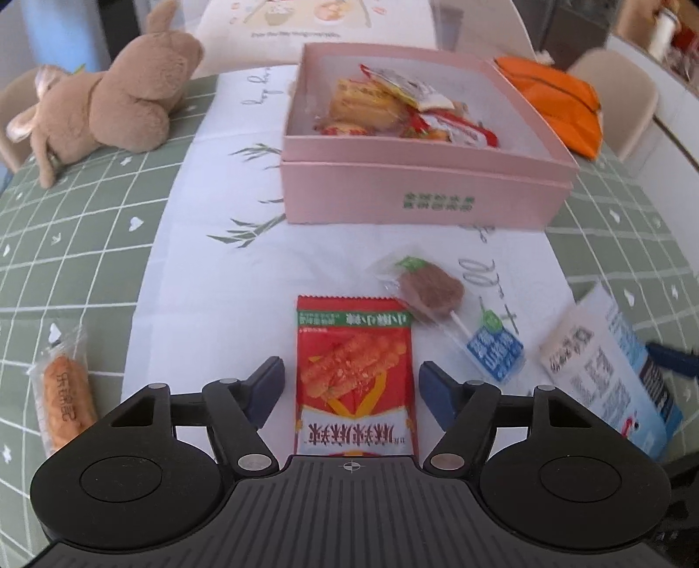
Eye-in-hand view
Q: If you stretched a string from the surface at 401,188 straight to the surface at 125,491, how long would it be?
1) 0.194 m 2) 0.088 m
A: 1) 0.194 m
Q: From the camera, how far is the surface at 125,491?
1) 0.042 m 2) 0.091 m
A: 1) 0.042 m
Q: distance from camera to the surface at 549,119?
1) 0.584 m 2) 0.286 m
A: 2) 0.286 m
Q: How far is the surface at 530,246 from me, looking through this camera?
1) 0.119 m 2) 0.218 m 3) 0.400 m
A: 2) 0.218 m
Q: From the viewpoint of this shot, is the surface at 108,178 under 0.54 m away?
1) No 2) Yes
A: 2) Yes
